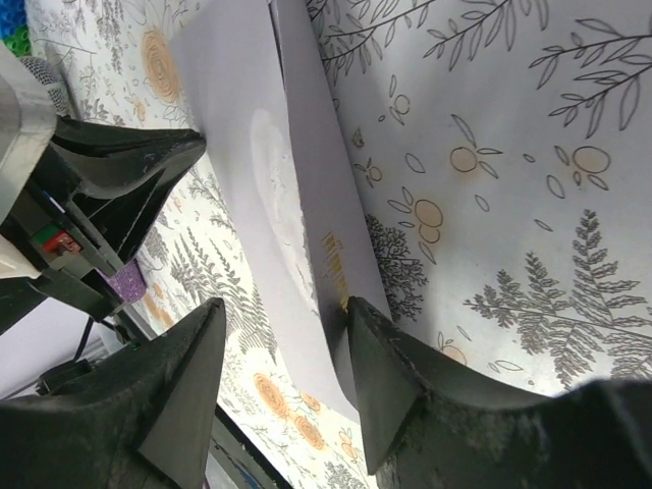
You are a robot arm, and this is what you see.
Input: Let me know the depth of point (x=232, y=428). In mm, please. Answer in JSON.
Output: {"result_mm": 453}
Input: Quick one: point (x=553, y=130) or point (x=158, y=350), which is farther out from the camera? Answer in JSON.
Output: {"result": "point (x=553, y=130)"}
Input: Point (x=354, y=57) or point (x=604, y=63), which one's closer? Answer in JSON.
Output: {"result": "point (x=604, y=63)"}
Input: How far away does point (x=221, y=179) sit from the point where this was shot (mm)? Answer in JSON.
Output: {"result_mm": 242}
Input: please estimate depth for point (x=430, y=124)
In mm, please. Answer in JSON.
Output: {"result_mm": 140}
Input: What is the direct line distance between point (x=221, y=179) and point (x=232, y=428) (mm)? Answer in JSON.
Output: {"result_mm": 314}
